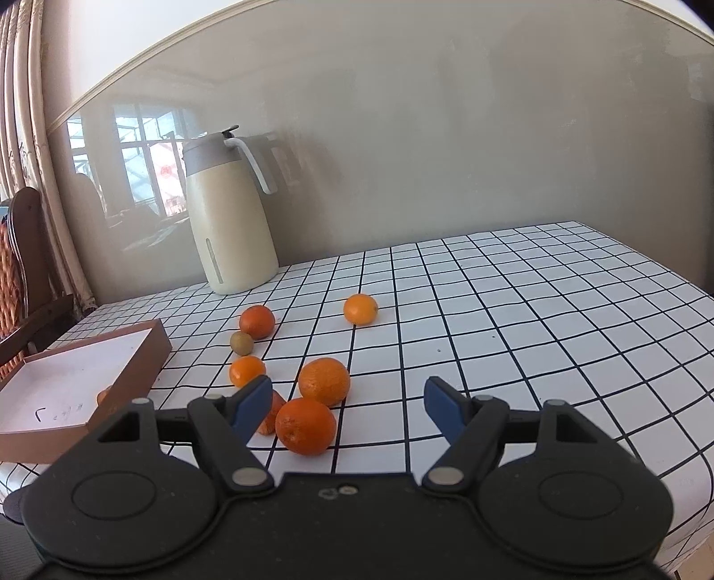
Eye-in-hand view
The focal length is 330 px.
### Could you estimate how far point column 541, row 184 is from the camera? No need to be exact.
53cm.

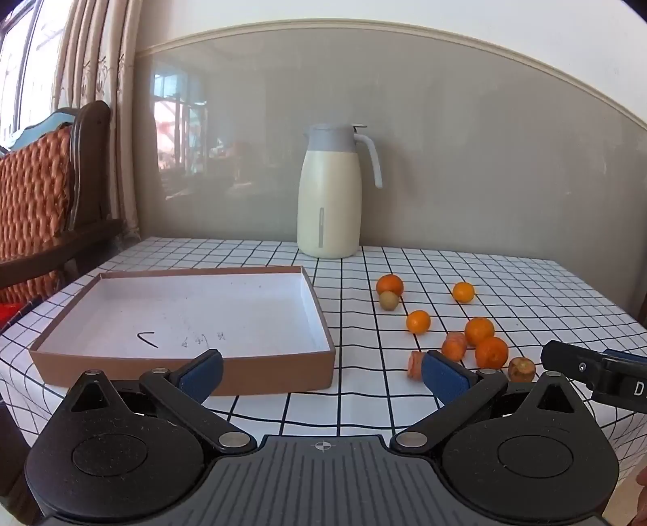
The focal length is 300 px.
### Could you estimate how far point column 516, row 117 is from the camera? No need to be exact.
57cm.

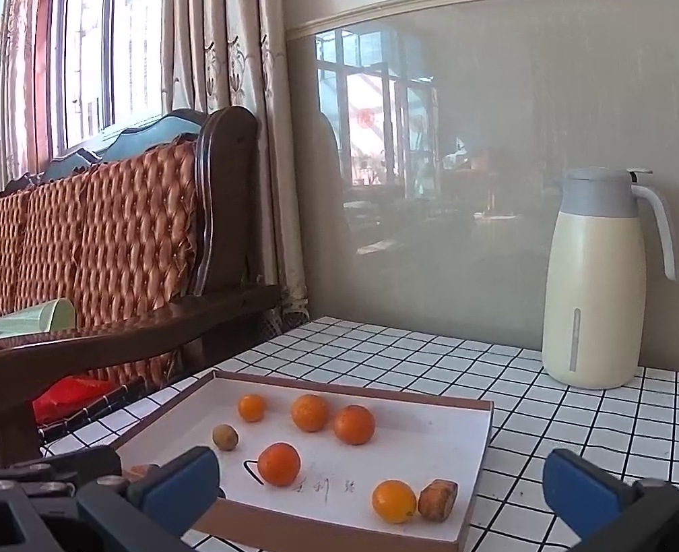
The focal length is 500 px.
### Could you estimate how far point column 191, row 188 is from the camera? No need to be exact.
87cm.

